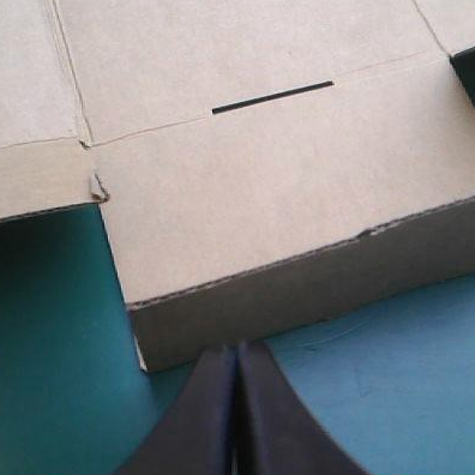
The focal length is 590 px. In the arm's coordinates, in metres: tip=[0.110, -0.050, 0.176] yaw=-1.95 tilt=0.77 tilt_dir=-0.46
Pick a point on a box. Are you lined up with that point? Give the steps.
Box: at (210, 35)
Going straight down, the gripper lands at: (214, 432)
Offset right in the image ≈ 0.000 m
Offset up in the image ≈ 0.185 m
Image right, in the arm's axes = (cos(yaw), sin(yaw)) = (cos(-1.95), sin(-1.95)) = (-0.370, -0.929)
Image up, in the arm's axes = (-sin(yaw), cos(yaw)) = (0.929, -0.370)
Move = offset right × image right + offset up × image up = 0.000 × (-0.370, -0.929) + 0.185 × (0.929, -0.370) = (0.172, -0.068) m
Target = tip + move = (0.110, -0.050) + (0.172, -0.068) = (0.282, -0.118) m
Distance to move = √(0.172² + (-0.068)²) = 0.185 m
Lined up (within 0.02 m)? 0.185 ≥ 0.02, so no
